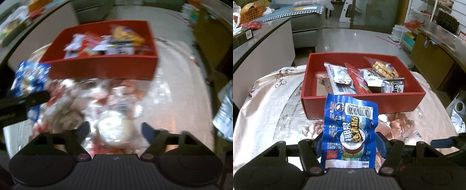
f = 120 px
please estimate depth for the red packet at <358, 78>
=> roughly 28.5 centimeters
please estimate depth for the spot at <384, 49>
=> roughly 118.5 centimeters
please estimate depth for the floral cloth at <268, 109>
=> roughly 25.1 centimeters
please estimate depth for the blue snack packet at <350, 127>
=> roughly 12.0 centimeters
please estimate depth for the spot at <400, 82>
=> roughly 27.1 centimeters
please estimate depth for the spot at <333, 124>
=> roughly 11.7 centimeters
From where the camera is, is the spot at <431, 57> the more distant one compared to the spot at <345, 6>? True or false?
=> false
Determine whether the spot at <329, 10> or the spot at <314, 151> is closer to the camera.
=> the spot at <314, 151>
